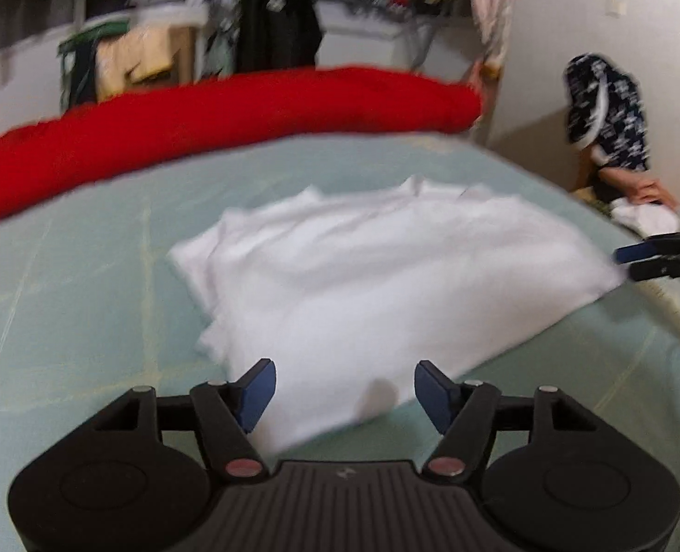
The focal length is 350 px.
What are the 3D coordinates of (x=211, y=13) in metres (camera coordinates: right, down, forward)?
(-0.783, -1.588, 1.529)

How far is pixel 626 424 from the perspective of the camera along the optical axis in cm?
16.6

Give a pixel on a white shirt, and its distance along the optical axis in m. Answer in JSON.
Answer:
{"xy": [371, 273], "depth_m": 0.277}

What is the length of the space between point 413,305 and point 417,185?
255mm

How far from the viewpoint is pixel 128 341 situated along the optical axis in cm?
20.7

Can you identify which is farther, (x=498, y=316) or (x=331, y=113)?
(x=331, y=113)

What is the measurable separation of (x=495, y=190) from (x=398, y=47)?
2.509 m

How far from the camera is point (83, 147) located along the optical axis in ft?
1.434

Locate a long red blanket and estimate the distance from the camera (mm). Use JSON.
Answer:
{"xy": [209, 116], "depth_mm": 540}

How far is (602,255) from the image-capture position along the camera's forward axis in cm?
37.4

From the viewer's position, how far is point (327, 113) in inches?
25.91

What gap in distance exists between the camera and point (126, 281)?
0.262 m

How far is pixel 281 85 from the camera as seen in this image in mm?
635

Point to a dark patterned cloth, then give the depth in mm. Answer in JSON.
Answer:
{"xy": [608, 112], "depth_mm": 858}

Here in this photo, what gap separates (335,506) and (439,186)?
47.5 cm

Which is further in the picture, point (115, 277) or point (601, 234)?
point (601, 234)

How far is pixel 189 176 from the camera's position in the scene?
0.471 metres

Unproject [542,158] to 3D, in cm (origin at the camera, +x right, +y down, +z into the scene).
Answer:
(104.7, -62.0, 150.5)

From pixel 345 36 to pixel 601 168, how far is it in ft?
6.745

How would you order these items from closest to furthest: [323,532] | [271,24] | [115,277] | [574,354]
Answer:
[323,532], [574,354], [115,277], [271,24]

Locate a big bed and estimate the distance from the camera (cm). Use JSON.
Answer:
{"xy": [71, 297], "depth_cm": 23.8}
